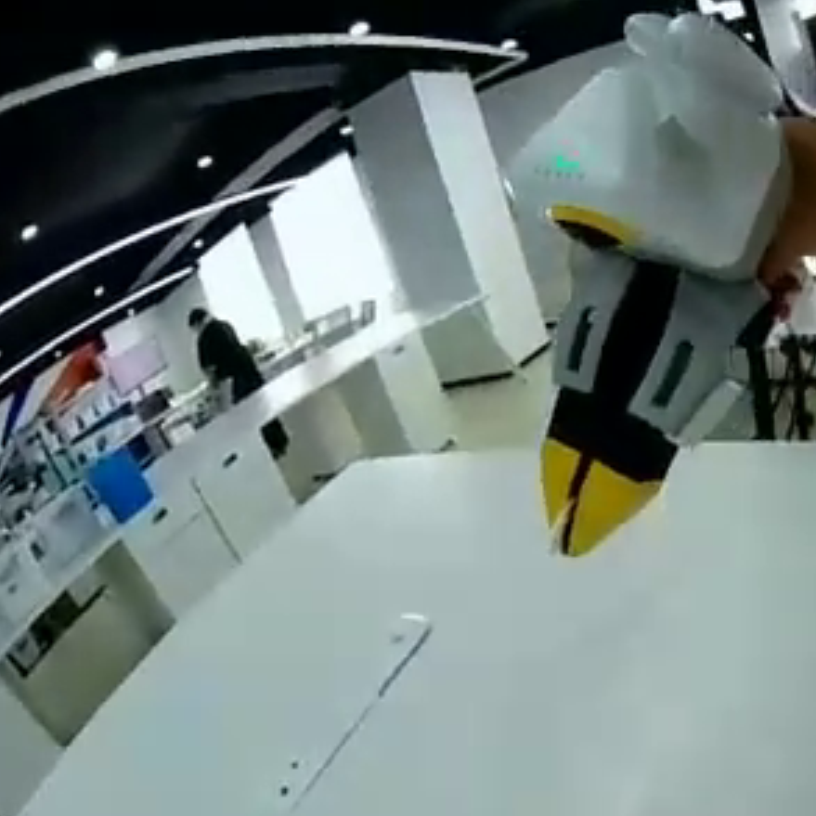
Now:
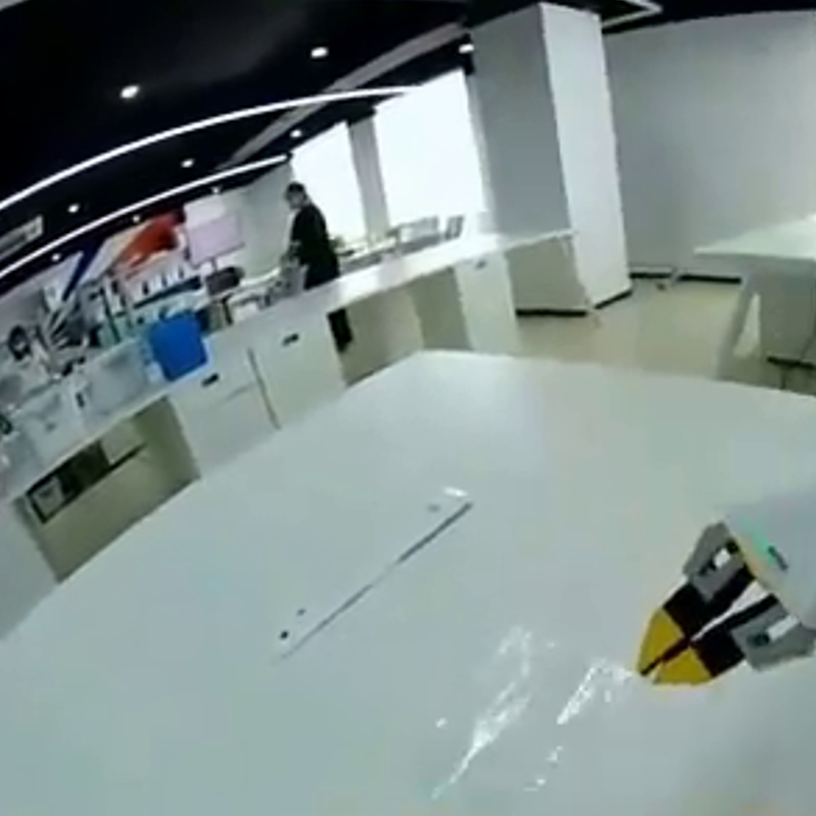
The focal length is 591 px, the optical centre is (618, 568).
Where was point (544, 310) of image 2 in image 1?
[470, 379]
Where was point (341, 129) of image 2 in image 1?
[240, 231]
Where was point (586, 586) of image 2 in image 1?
[557, 691]
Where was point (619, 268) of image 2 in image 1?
[535, 322]
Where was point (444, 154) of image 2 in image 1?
[343, 239]
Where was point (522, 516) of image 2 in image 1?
[483, 629]
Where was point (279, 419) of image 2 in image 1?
[236, 547]
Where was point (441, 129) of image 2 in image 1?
[336, 214]
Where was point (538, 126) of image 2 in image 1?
[430, 197]
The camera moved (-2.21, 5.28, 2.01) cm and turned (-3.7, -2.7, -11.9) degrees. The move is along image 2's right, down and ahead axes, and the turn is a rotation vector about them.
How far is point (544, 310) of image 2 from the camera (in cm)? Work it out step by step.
Same point in image 1: (470, 379)
Lens distortion: too large to triangulate
Depth by eye ≈ 405.0 cm
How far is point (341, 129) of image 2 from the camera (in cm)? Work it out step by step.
Same point in image 1: (240, 231)
Lens distortion: too large to triangulate
Depth by eye ≈ 434.3 cm
